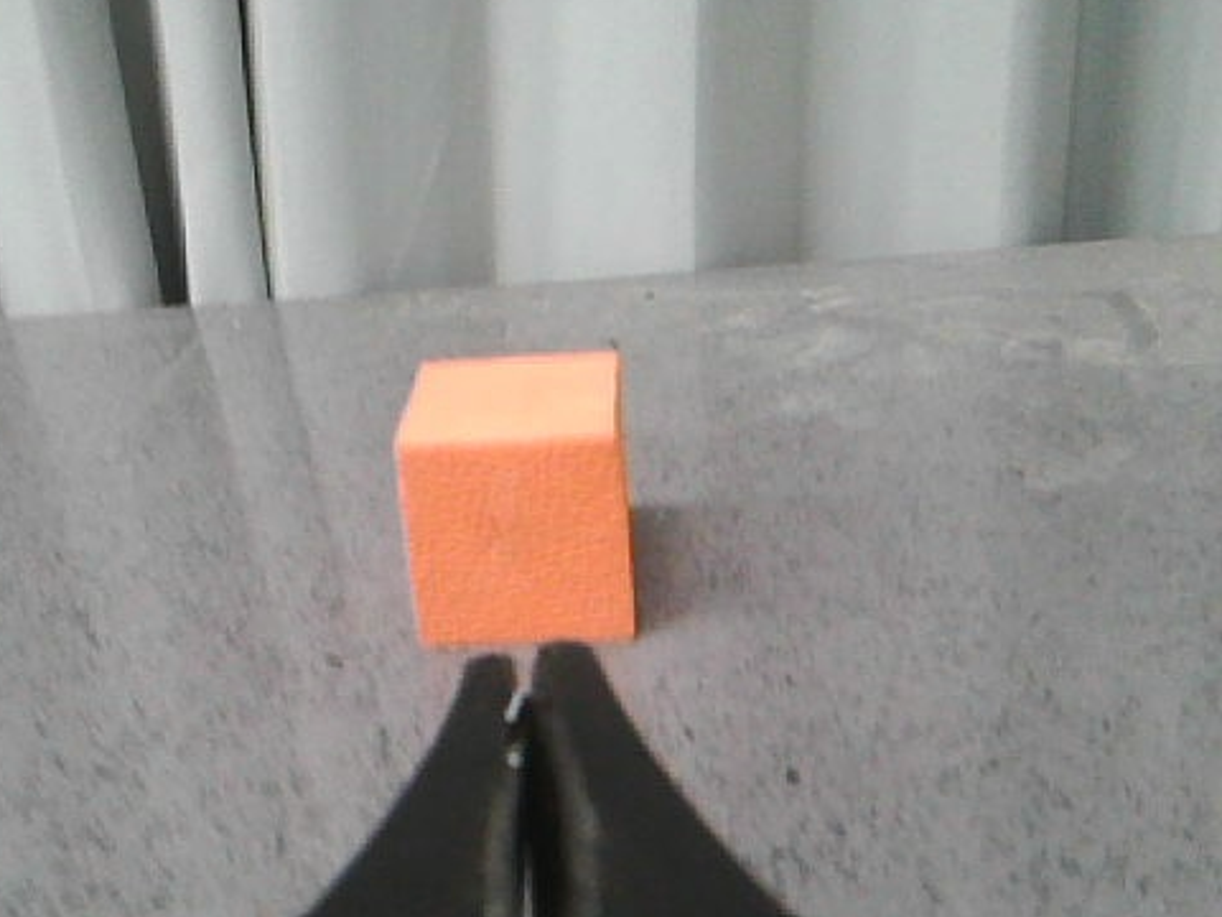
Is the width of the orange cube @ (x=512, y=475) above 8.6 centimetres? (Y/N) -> N
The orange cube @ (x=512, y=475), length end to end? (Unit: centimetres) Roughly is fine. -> The longest measurement of the orange cube @ (x=512, y=475) is around 8 centimetres.
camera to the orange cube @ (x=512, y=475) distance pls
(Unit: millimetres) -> The distance between the lens and the orange cube @ (x=512, y=475) is 320 millimetres.
